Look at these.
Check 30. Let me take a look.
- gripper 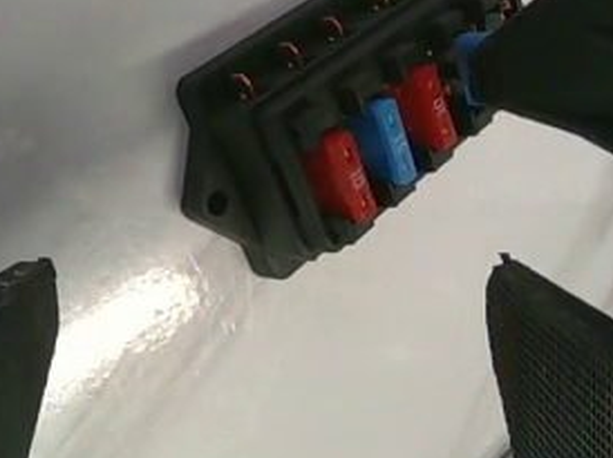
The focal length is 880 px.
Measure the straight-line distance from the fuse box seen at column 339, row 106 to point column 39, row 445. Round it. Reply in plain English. My estimate is 4 inches.
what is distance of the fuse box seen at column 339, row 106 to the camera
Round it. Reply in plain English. It's roughly 7 inches from the lens.
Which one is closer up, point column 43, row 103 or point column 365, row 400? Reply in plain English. That would be point column 43, row 103.
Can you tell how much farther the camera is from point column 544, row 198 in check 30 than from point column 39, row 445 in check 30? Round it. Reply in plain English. I'd say 5 inches.
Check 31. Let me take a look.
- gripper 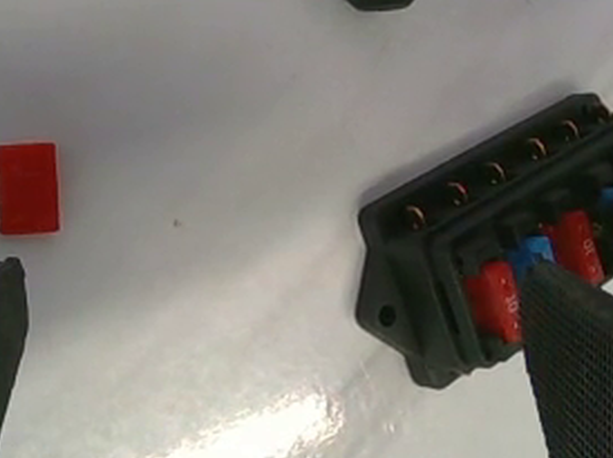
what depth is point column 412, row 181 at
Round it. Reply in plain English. 9 inches.
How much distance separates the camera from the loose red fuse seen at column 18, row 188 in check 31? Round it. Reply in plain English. 7 inches from the camera.
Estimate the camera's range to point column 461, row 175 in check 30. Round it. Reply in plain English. Maybe 10 inches.
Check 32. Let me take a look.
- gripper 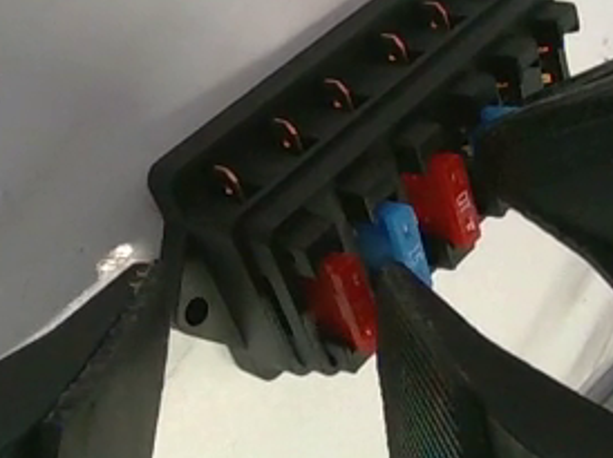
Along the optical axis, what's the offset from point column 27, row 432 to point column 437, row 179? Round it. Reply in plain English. Estimated 3 inches.
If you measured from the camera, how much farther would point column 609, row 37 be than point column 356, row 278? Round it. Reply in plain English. Roughly 4 inches.
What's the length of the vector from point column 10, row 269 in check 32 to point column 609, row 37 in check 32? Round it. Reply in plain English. roughly 8 inches
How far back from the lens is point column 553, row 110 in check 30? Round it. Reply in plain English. 7 inches.
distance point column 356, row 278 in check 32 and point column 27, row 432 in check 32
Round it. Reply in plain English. They're about 3 inches apart.
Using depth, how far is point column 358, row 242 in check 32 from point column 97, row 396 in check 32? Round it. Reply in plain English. roughly 3 inches
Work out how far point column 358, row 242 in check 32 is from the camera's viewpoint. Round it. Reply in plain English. It's about 6 inches away.
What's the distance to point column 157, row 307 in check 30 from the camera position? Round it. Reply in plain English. 8 inches, roughly.
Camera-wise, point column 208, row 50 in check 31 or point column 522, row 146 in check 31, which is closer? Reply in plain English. I'd say point column 208, row 50 in check 31.
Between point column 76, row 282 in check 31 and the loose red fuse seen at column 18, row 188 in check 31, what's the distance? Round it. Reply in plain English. Close to 1 inch.
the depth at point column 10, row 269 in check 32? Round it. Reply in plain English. Approximately 6 inches.
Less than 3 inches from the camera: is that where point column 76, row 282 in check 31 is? no
